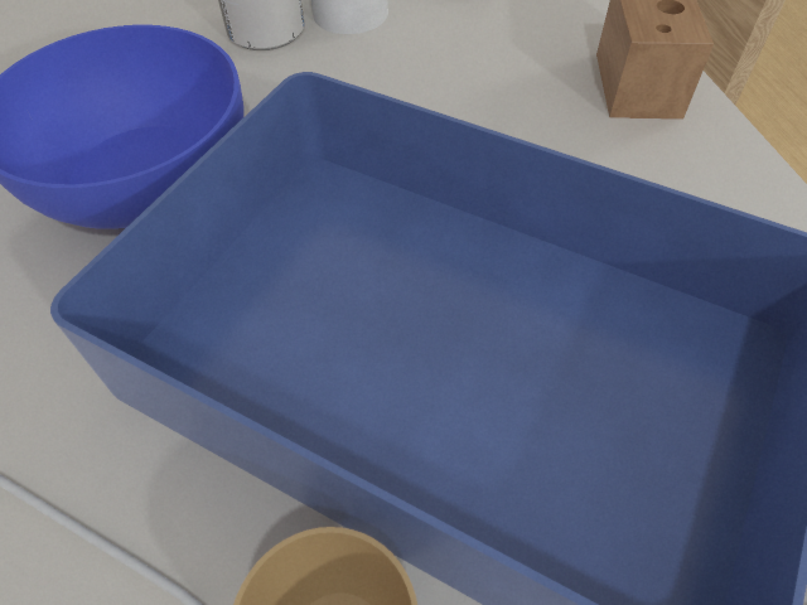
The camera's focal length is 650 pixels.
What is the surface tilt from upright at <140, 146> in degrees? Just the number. 90
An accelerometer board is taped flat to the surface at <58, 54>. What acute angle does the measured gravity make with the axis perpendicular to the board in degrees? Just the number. 89
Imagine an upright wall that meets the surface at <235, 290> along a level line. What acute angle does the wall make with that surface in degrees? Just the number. 90
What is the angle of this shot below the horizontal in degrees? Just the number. 54
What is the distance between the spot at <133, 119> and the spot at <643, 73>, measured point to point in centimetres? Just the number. 36
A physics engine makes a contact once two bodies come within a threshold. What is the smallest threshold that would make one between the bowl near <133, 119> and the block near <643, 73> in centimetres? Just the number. 26
